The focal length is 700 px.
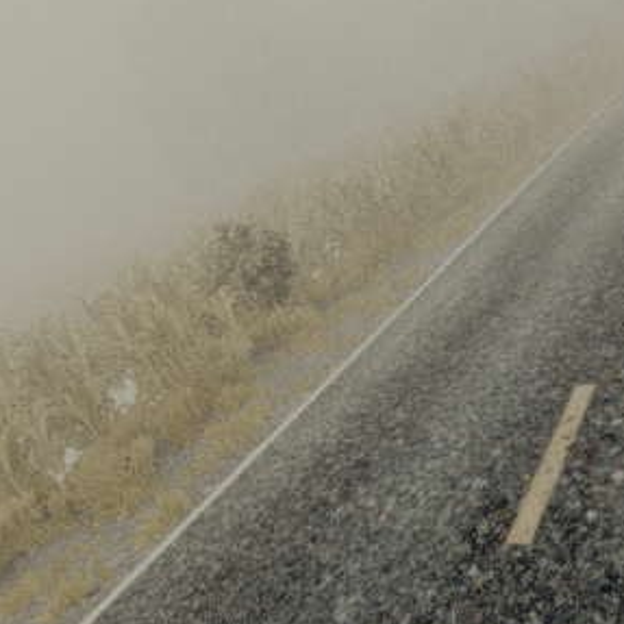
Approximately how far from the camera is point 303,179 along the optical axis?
99.8 ft

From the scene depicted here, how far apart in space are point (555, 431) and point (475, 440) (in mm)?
699

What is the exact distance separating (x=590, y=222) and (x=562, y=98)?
54.6 ft

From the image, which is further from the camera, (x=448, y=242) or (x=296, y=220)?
(x=296, y=220)

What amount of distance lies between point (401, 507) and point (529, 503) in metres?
1.05

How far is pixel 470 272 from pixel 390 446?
4.40m

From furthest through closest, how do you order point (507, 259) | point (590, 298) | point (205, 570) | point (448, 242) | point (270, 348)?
point (448, 242) → point (270, 348) → point (507, 259) → point (590, 298) → point (205, 570)

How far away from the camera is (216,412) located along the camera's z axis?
10.2 metres

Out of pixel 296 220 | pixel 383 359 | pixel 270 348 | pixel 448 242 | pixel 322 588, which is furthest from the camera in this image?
pixel 296 220

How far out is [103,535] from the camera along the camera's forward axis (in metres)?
8.14

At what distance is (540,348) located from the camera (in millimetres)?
6606

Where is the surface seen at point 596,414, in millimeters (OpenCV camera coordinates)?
(2159, 753, 5180)

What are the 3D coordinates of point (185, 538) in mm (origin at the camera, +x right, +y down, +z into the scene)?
(-1045, 1919, 6803)

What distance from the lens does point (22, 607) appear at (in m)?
7.51

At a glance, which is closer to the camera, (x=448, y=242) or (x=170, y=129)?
(x=448, y=242)

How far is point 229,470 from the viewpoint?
8064 mm

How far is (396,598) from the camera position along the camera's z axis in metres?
4.52

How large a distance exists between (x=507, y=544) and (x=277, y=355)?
22.3 feet

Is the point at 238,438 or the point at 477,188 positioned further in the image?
the point at 477,188

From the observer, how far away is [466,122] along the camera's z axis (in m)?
19.0

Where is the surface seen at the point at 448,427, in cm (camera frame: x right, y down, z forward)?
(121, 95, 611)
